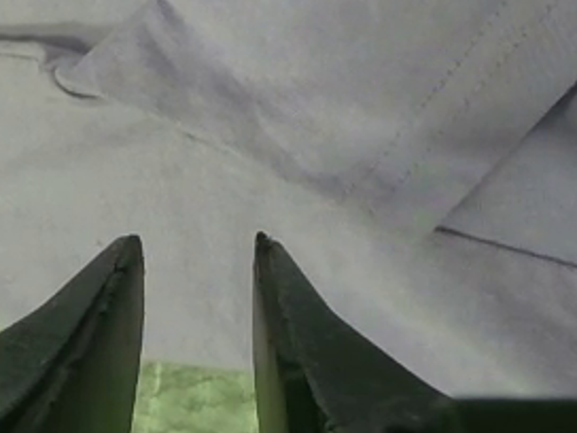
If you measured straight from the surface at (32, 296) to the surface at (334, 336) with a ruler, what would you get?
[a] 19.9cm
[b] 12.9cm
a
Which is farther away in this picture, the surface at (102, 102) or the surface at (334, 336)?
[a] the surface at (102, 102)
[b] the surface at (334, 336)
a
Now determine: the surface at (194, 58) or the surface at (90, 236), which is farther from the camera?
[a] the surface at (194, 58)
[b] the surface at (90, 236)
b
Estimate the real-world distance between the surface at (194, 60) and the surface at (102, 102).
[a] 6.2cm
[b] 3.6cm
b
